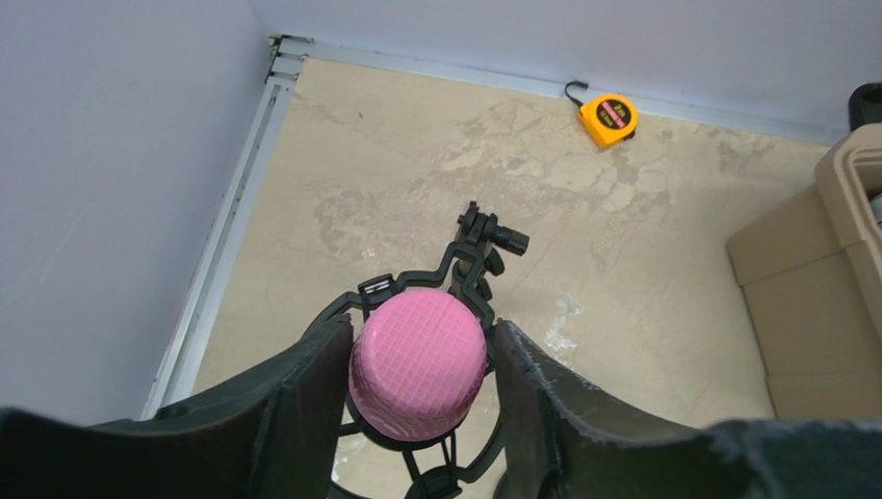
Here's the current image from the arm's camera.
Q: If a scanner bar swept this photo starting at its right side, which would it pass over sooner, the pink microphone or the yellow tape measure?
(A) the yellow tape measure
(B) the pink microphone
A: A
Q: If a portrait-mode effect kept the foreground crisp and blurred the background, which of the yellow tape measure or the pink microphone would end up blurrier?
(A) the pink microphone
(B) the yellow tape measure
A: B
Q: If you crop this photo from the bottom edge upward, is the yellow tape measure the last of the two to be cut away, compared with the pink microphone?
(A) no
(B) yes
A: B
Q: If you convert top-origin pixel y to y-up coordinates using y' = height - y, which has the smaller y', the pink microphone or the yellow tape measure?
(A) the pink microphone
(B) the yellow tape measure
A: A
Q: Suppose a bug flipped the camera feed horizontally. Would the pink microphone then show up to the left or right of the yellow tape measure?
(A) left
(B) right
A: B
